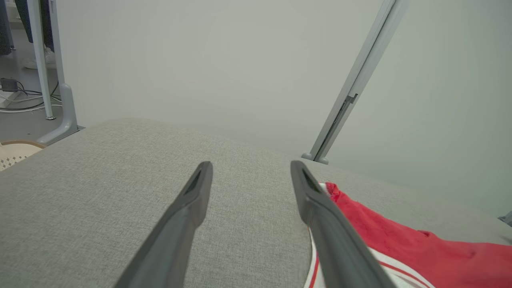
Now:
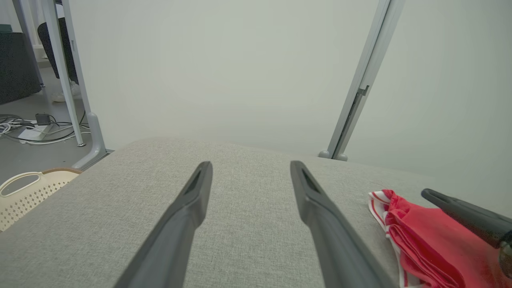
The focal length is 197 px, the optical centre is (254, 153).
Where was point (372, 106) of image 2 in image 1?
[358, 114]
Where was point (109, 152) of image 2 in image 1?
[80, 128]
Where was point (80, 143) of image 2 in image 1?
[49, 116]
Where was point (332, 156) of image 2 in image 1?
[314, 158]
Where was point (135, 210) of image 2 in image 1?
[103, 195]
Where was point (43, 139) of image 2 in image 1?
[8, 106]
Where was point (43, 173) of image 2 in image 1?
[2, 144]
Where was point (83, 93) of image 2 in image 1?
[58, 62]
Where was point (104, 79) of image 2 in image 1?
[83, 48]
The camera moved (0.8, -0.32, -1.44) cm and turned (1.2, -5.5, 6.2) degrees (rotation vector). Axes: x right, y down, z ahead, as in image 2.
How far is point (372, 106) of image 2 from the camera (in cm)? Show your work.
Same point in image 1: (358, 114)
Lens distortion: small
Corrected for the turn = (358, 114) rotated by (-1.2, 5.5, -6.2) degrees = (378, 104)
Disparity in x = 378 - 372 = 6 px, too small to triangulate
Depth by eye ≈ 65.6 cm
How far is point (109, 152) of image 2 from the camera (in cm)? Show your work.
Same point in image 1: (80, 128)
Lens distortion: too large to triangulate
Depth by eye ≈ 85.4 cm
